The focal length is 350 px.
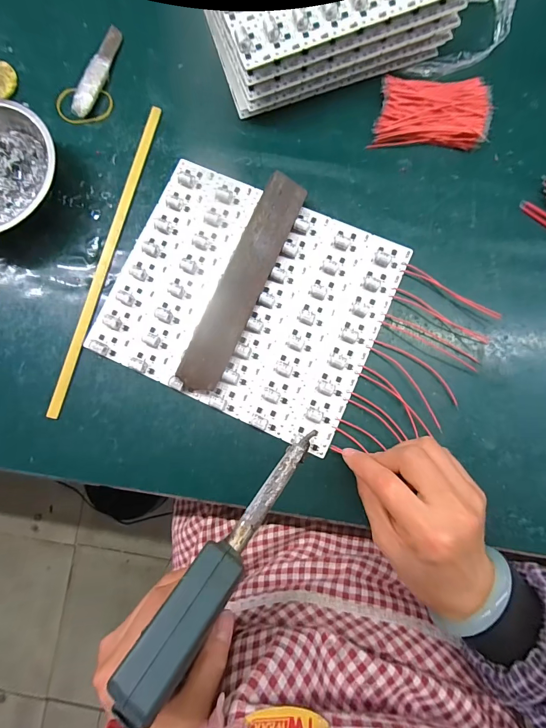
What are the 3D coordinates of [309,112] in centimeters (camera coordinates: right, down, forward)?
(3.6, -25.0, 34.8)

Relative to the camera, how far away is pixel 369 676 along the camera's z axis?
9.62 inches

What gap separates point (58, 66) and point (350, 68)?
29.9 cm

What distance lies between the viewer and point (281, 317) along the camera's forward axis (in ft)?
1.044

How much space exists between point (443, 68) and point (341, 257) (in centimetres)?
21.8

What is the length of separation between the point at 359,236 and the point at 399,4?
18.8 centimetres

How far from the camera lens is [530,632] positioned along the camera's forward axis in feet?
0.770

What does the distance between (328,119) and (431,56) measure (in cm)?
12.0

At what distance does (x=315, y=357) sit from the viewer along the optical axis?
1.023 feet

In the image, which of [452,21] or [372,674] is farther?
[452,21]

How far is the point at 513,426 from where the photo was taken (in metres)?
0.298

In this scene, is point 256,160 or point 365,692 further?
point 256,160

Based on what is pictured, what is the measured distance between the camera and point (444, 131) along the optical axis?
12.83 inches

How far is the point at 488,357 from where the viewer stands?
1.002 feet

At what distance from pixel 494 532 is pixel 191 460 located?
0.257m

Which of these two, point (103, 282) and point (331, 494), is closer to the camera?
point (331, 494)

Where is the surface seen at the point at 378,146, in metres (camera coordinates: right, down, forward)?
(0.101, -0.208, 0.335)

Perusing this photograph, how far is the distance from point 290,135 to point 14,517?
1.205 m

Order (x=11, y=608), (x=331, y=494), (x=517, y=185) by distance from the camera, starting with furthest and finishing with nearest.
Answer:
(x=11, y=608) > (x=517, y=185) > (x=331, y=494)

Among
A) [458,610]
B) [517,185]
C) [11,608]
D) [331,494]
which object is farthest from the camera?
[11,608]

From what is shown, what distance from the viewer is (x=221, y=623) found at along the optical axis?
235 millimetres

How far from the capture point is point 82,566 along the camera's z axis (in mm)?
1001

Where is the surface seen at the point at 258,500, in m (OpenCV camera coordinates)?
(-0.010, 0.090, 0.229)
